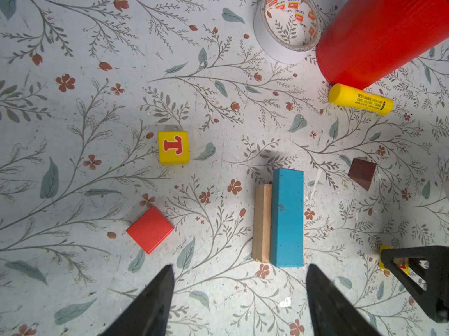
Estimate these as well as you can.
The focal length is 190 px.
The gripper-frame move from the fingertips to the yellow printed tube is 15cm right, 5cm up and 21cm forward.
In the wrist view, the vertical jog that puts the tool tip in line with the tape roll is 14cm up.
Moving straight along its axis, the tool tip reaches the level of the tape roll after 28cm.
